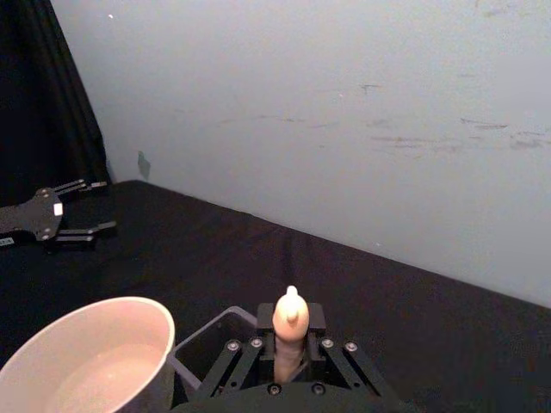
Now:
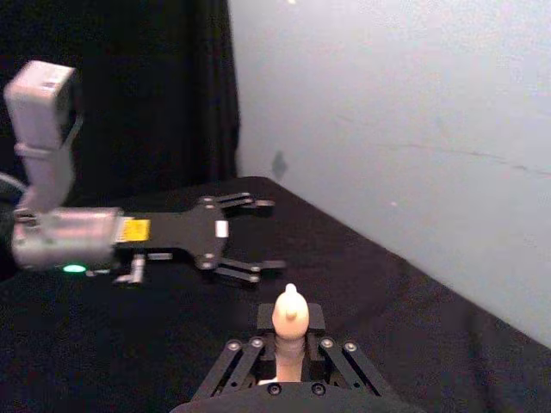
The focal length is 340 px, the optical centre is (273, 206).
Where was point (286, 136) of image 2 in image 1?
[141, 137]
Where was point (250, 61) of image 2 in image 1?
[92, 74]
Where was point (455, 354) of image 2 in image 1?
[275, 265]
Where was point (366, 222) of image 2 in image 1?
[217, 193]
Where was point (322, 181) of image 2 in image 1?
[178, 168]
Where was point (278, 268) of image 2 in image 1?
[109, 228]
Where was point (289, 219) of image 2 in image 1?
[155, 208]
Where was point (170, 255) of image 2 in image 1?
[11, 239]
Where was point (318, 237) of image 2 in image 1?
[179, 215]
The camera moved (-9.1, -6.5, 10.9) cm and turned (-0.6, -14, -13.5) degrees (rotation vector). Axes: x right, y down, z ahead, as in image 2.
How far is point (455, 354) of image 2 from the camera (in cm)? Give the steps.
Match in image 1: (275, 265)
Lens distortion: small
With the camera's turn undone = (275, 265) rotated by (0.6, 14, 13.5) degrees = (345, 272)
Disparity in x = 345 - 455 = -110 px
Pixels from centre = 345 - 273 = 72 px
Depth = (focal length * move right - pixels from centre * move ahead) / disparity = (340 * (-9.1) - 72 * 10.9) / (-110) = (-3094 - 784.8) / (-110) = -3878.8 / (-110) = 35.3 cm
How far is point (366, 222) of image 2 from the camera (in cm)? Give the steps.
Match in image 1: (217, 193)
Lens distortion: small
With the camera's turn undone = (217, 193) rotated by (0.6, 14, 13.5) degrees = (305, 187)
Disparity in x = 305 - 366 = -61 px
Pixels from centre = 305 - 273 = 32 px
Depth = (focal length * move right - pixels from centre * move ahead) / disparity = (340 * (-9.1) - 32 * 10.9) / (-61) = (-3094 - 348.8) / (-61) = -3442.8 / (-61) = 56.4 cm
